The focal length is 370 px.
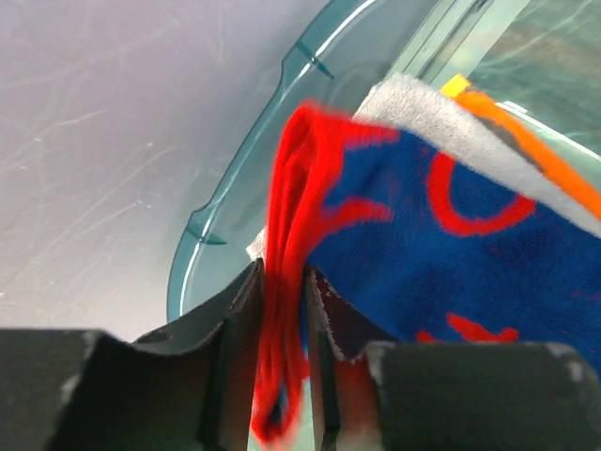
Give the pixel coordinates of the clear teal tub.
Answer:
(236,188)

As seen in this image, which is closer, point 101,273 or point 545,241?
point 545,241

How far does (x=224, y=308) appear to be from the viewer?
0.10 meters

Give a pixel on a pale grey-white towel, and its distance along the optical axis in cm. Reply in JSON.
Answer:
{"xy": [441, 123], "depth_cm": 16.3}

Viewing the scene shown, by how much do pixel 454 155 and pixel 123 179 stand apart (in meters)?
0.14

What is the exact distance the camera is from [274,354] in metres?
0.14

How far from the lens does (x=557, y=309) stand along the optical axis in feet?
0.49

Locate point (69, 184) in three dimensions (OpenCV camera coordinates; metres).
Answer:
(-0.084, -0.016, 0.134)

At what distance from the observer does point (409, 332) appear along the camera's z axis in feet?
0.53

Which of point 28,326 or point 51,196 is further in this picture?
point 28,326

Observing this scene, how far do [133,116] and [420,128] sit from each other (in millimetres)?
120

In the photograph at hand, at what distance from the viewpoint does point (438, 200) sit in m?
0.17

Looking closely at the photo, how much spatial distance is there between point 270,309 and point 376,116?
0.324ft

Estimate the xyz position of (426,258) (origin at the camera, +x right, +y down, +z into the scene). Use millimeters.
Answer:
(57, 14, 164)

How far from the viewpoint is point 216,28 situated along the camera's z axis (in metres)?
0.13

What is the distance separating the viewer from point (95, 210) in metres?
0.15

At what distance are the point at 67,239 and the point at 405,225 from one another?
145 mm

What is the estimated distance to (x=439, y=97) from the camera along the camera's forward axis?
6.44 inches

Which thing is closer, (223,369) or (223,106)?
(223,369)
